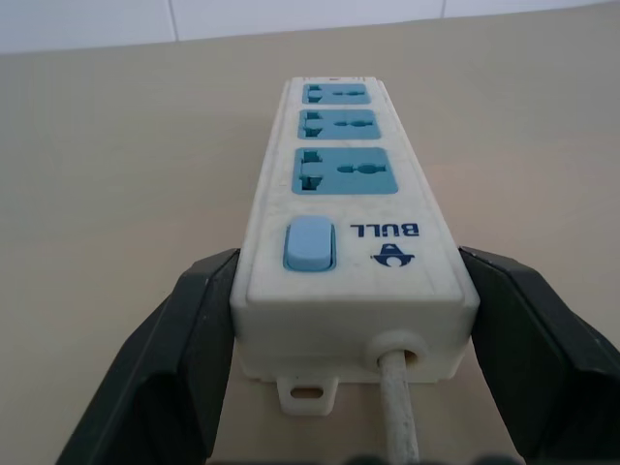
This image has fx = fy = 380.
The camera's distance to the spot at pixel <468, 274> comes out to 8.6 cm.
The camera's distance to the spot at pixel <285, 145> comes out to 13.8 cm.
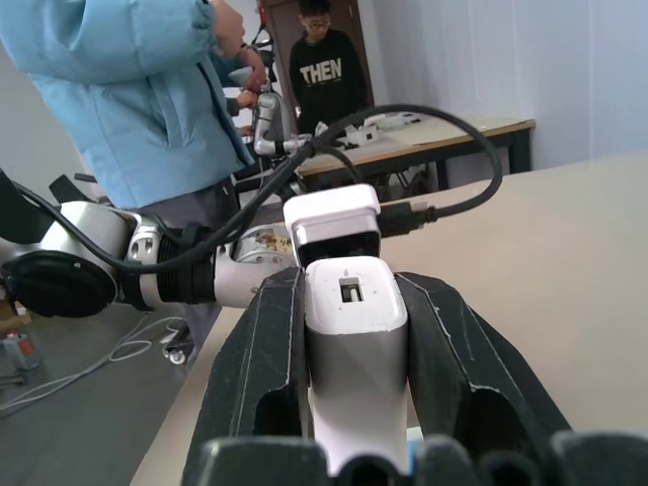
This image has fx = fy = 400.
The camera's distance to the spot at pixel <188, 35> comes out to 75.4 cm.
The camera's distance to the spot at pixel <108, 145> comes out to 84.0 cm.
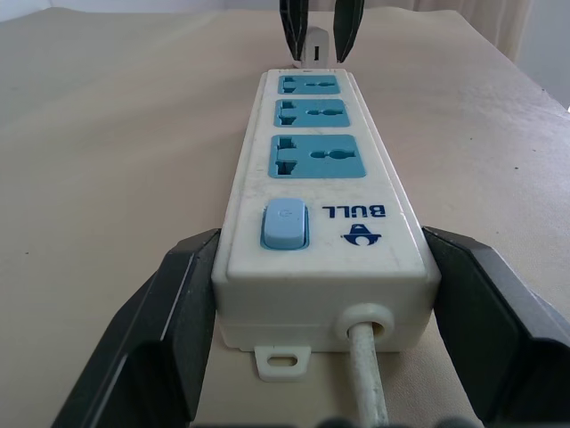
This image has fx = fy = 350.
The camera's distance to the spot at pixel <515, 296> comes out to 6.3 cm.
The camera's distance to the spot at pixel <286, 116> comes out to 15.4 cm.
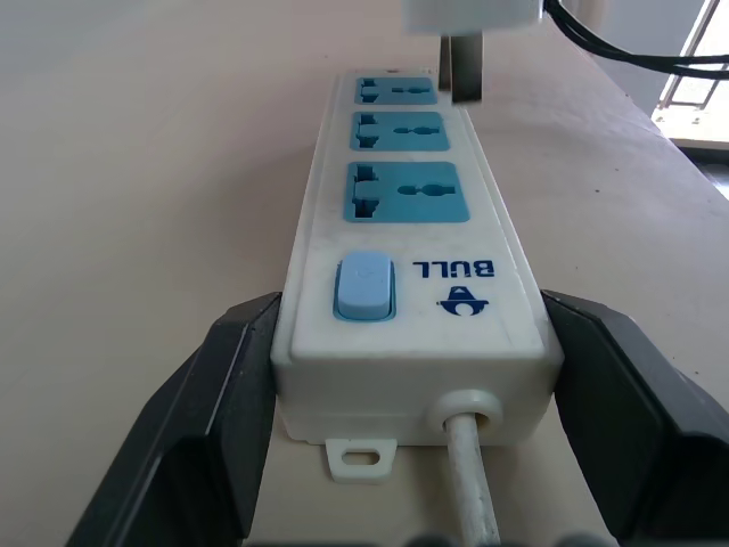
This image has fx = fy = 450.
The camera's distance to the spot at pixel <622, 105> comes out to 26.9 cm.
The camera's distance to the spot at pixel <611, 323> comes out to 7.4 cm.
